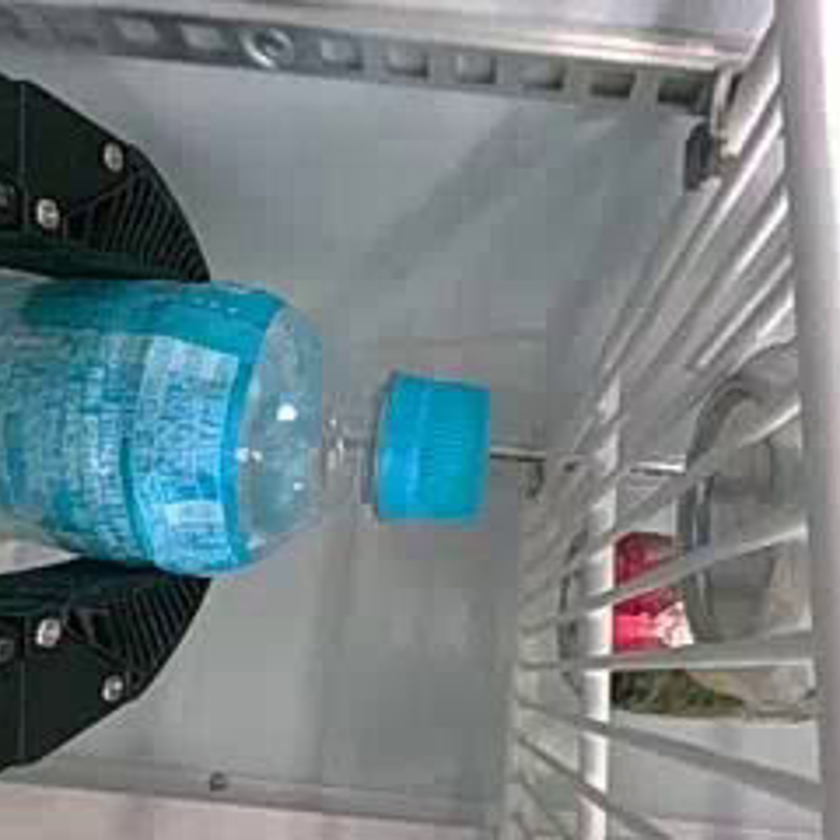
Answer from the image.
estimated depth of the cap near column 435, row 411 - 17.1 centimeters
line length the cap near column 435, row 411 to the blue-capped bottle near column 124, row 421 - 6.4 centimeters
the blue-capped bottle near column 124, row 421 camera depth - 14.5 centimeters
breadth of the cap near column 435, row 411 - 2.4 centimeters
